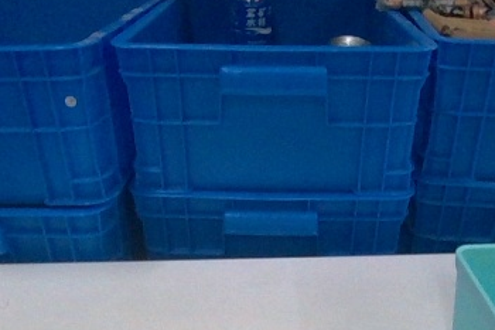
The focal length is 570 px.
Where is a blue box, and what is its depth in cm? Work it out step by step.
Position in the image: (296, 115)
Opposite edges: (129, 90), (419, 90)
Size in pixels = 419 - 129 = 290 px
Actual size ≈ 28.9 cm
Distance from the camera = focal length × actual size / size in pixels = 570 × 28.9 / 290 = 56.8 cm
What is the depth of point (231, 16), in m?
0.90
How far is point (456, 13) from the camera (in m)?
0.75
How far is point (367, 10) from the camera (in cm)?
89.8
